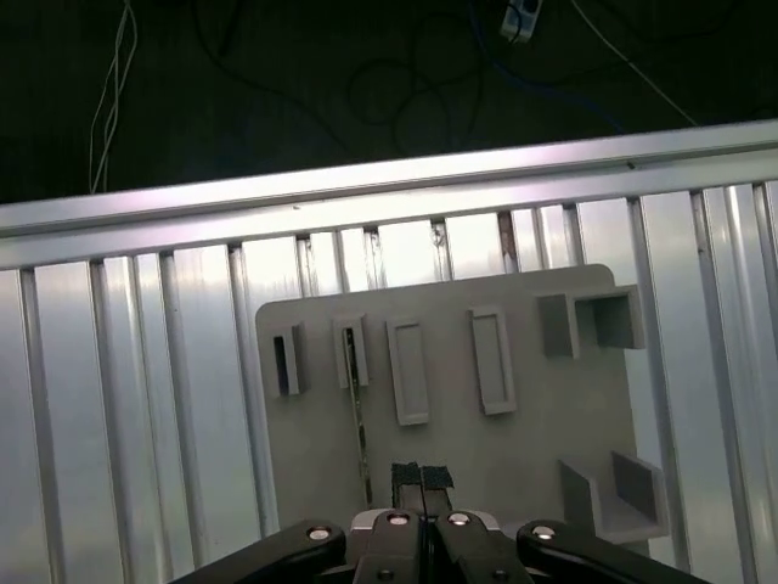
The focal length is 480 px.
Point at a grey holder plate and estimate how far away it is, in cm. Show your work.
Pixel: (492, 377)
Edges: (270, 443), (628, 401)
Apparent span = sqrt((628 - 270)^2 + (443 - 401)^2) = 360 px
Actual span: about 20.6 cm
Depth = focal length * actual span / apparent span = 480 * 20.6 / 360 = 27.5 cm
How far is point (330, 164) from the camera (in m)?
1.118
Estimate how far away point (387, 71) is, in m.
1.130
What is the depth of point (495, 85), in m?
1.138
